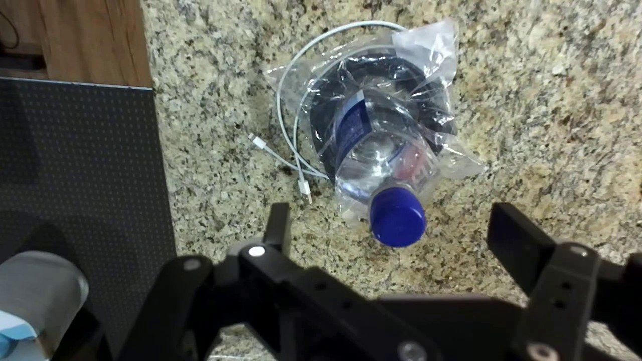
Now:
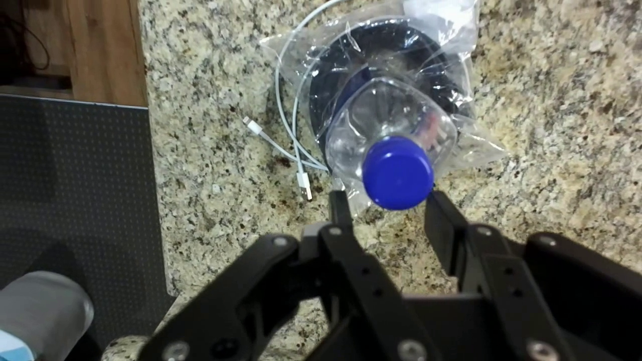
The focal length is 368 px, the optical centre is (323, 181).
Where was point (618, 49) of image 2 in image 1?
[576, 72]
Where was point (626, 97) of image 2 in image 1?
[582, 111]
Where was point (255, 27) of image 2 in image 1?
[257, 54]
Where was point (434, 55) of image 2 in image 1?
[421, 85]
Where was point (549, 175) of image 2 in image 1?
[516, 176]
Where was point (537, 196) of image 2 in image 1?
[506, 194]
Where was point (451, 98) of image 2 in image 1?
[436, 118]
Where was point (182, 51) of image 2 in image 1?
[189, 76]
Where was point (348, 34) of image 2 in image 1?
[344, 68]
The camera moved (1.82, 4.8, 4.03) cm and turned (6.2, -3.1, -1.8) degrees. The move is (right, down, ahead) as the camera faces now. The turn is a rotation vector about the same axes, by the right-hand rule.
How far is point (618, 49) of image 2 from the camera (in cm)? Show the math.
Match in image 1: (576, 72)
Lens distortion: small
Without the rotation = (576, 72) rotated by (-6.2, 3.1, 1.8) degrees = (602, 119)
Shift in y = 119 - 49 = 70 px
Pixels from centre = 119 - 181 = -62 px
Depth = (focal length * move down - pixels from centre * move ahead) / shift = (368 * 4.8 - (-62) * 4.03) / 70 = (1766.4 - (-249.86)) / 70 = 2016.26 / 70 = 28.8 cm
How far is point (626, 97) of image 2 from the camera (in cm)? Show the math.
Match in image 1: (582, 111)
Lens distortion: small
Without the rotation = (582, 111) rotated by (-6.2, 3.1, 1.8) degrees = (611, 158)
Shift in y = 158 - 97 = 61 px
Pixels from centre = 158 - 181 = -23 px
Depth = (focal length * move down - pixels from centre * move ahead) / shift = (368 * 4.8 - (-23) * 4.03) / 61 = (1766.4 - (-92.69)) / 61 = 1859.09 / 61 = 30.5 cm
